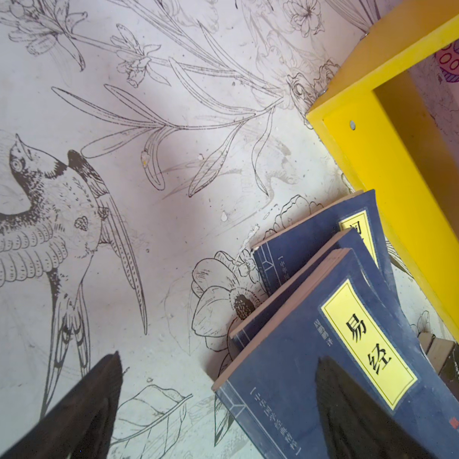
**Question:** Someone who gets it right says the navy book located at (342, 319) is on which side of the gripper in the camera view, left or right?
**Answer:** Right.

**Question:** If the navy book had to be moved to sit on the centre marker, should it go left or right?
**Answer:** Left.

